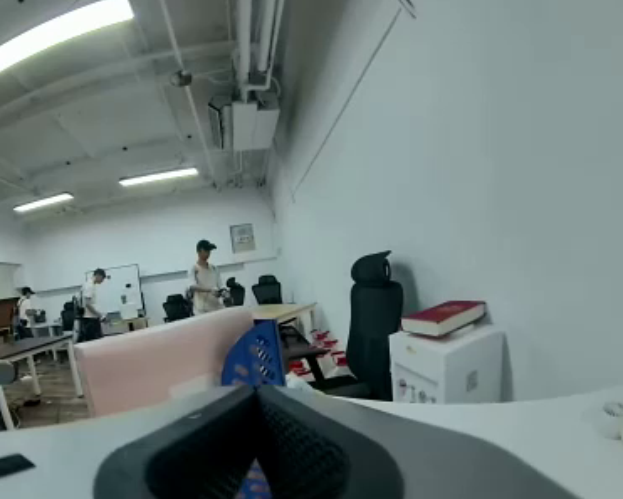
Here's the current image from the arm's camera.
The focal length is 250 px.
1. camera to the surface at (262, 190) distance pls
Use meters. Answer in JSON.
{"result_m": 5.24}
2. What distance is the surface at (471, 244) from the camera at (meters)? Answer in JSON.
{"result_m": 0.93}
3. Depth estimate for the surface at (257, 185), please. Use meters. Answer in JSON.
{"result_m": 5.22}
4. If I'm looking through this camera, how far away is the surface at (32, 377) (meters)? Answer in JSON.
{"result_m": 1.78}
